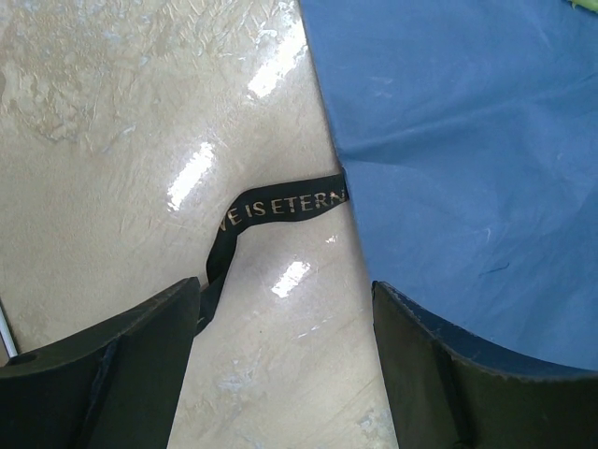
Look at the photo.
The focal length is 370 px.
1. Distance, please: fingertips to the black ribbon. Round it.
approx. 8cm
